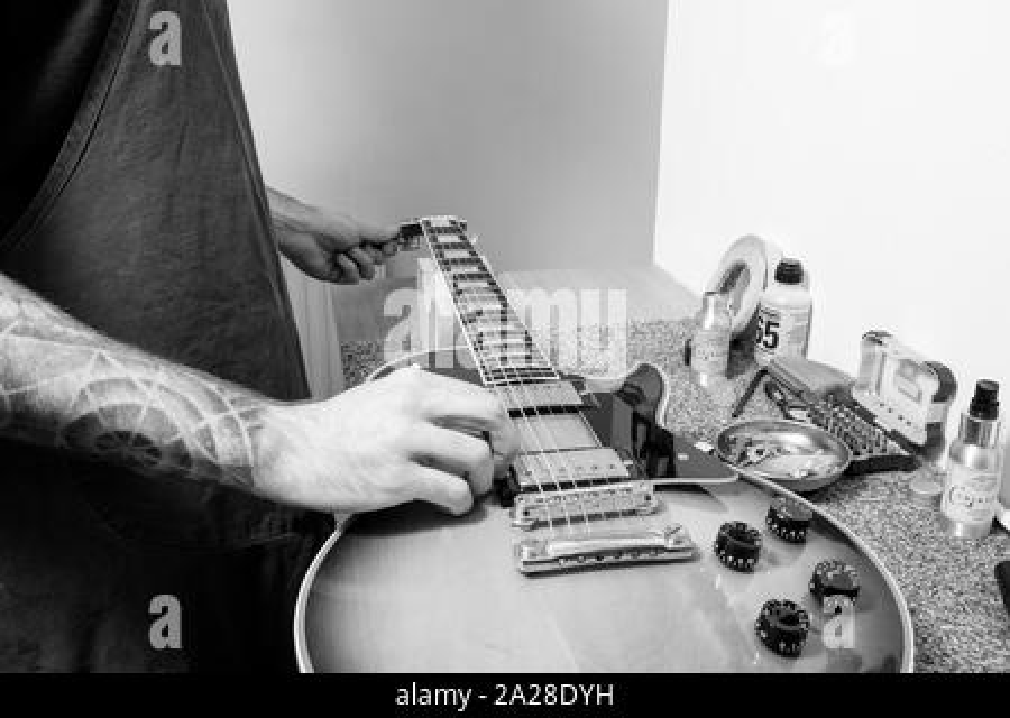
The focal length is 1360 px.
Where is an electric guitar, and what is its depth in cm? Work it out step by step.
Pixel: (577, 537)
Edge pixels: (344, 519), (905, 609)
Apparent size = √((905 - 344)² + (609 - 519)²) = 568 px
Actual size ≈ 32.7 cm
Depth = focal length × actual size / apparent size = 1360 × 32.7 / 568 = 78.3 cm
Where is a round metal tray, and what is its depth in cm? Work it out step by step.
Pixel: (784, 454)
Edge pixels: (717, 440), (847, 465)
Apparent size = √((847 - 717)² + (465 - 440)²) = 132 px
Actual size ≈ 9.5 cm
Depth = focal length × actual size / apparent size = 1360 × 9.5 / 132 = 97.9 cm
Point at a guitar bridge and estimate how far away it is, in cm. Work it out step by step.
Pixel: (604, 550)
Edge pixels: (517, 557), (692, 541)
Apparent size = √((692 - 517)² + (557 - 541)²) = 176 px
Actual size ≈ 10.1 cm
Depth = focal length × actual size / apparent size = 1360 × 10.1 / 176 = 78.0 cm
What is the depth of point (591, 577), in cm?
77.0
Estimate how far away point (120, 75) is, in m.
0.806
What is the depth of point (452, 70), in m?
1.296
